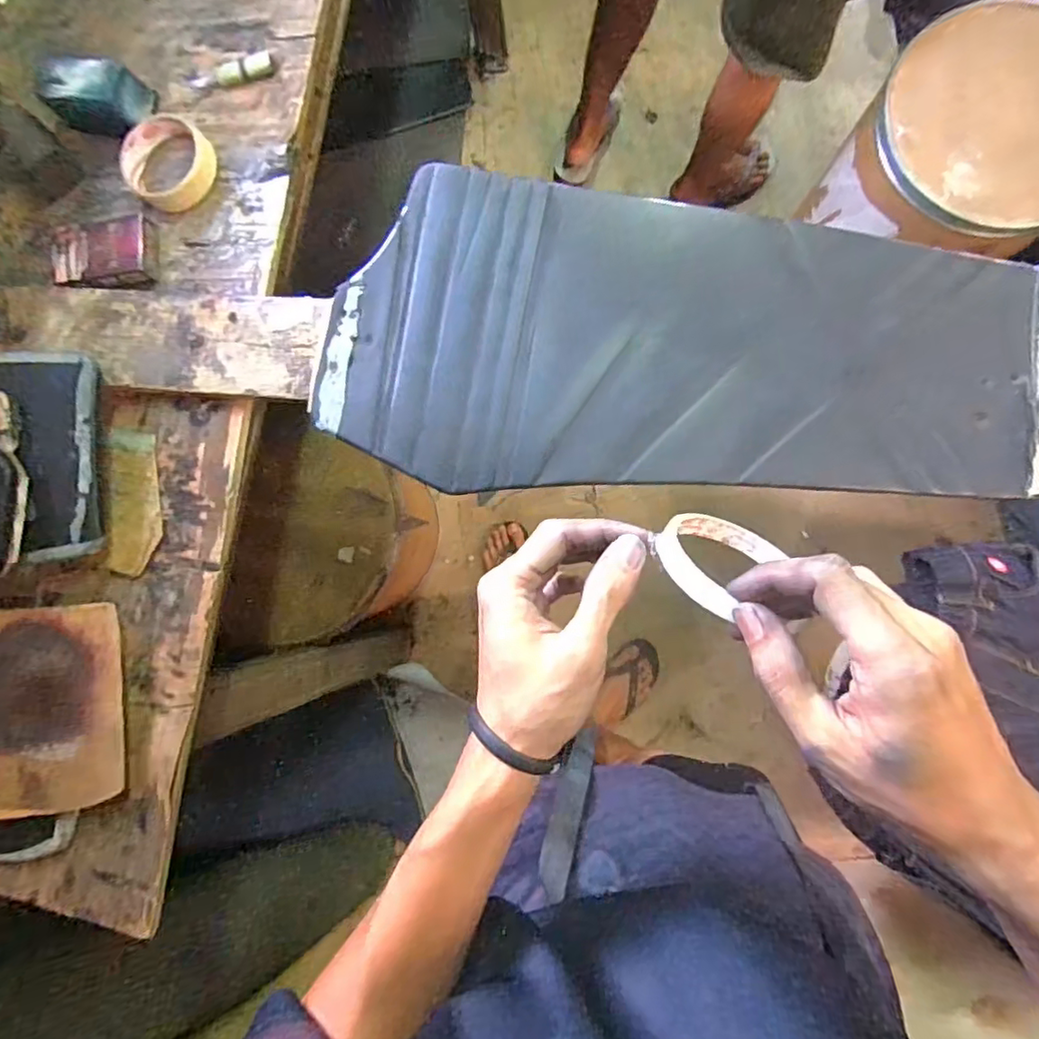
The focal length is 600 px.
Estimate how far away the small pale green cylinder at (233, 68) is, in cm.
57.6
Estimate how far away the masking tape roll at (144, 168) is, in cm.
57.0
